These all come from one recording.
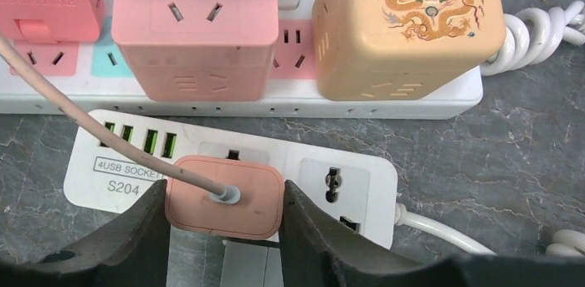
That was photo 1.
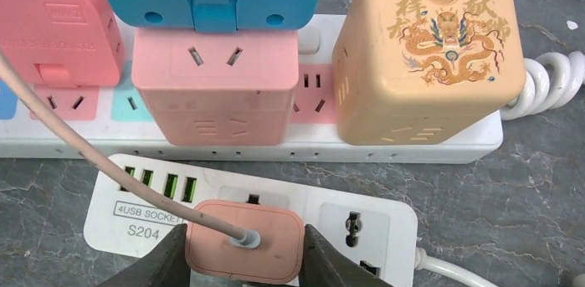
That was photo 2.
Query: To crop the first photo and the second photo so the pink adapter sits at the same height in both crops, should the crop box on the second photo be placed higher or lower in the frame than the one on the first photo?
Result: Lower
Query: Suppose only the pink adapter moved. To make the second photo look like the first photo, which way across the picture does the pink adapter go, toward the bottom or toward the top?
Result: Toward the top
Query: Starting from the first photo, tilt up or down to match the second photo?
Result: Up
